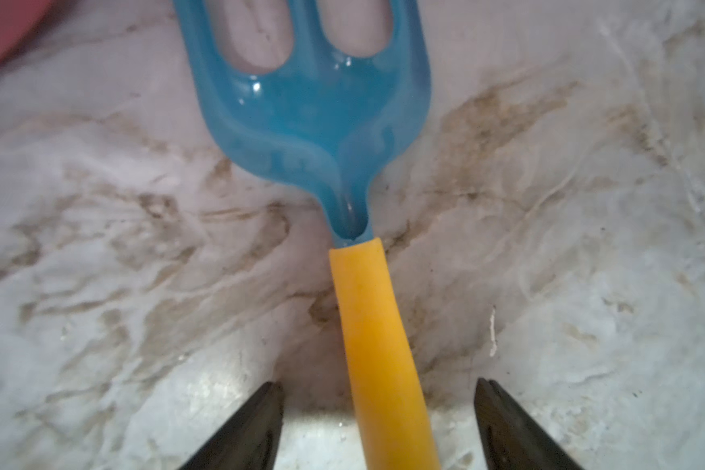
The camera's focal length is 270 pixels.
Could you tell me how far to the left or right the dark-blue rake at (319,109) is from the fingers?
From here, 2.1 cm to the left.

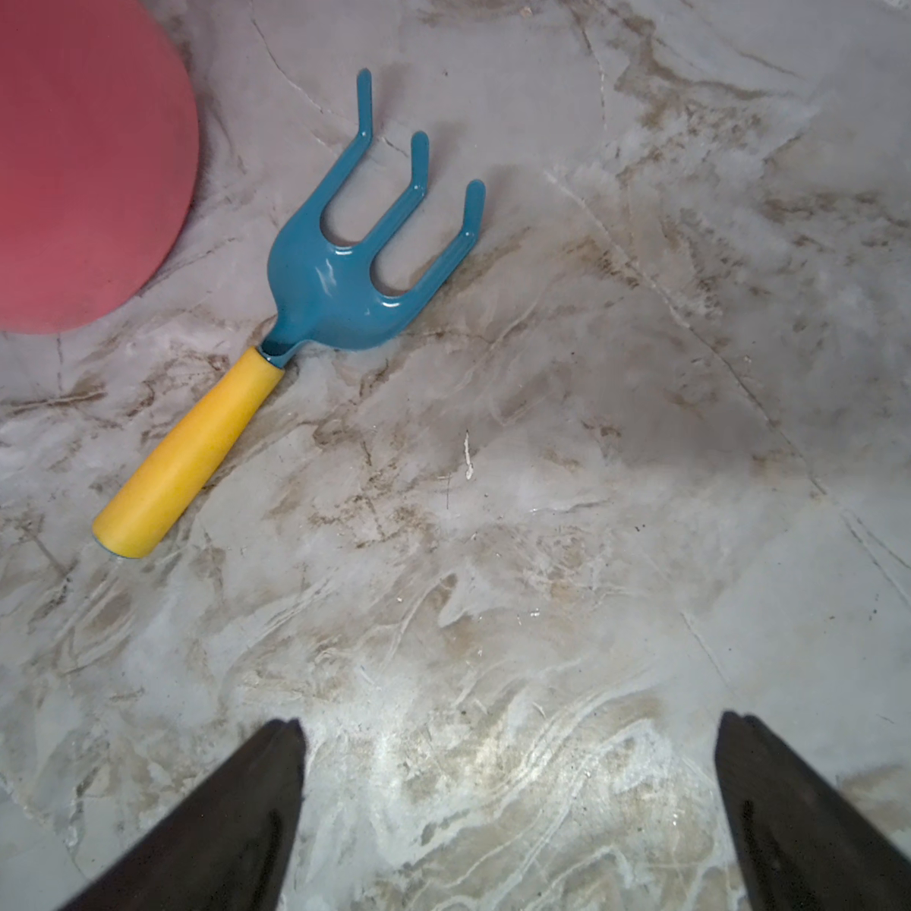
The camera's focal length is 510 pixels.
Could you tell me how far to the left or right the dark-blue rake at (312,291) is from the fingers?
From here, 8.9 cm to the left.

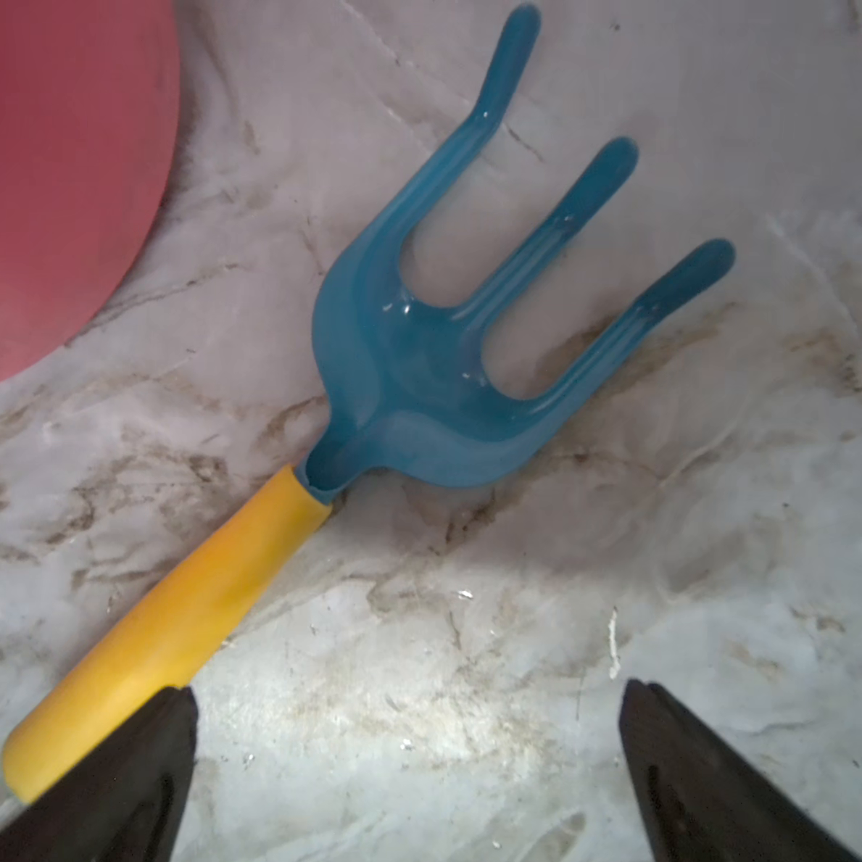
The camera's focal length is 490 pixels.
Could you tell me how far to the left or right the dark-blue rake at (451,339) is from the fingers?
From here, 0.9 cm to the right.

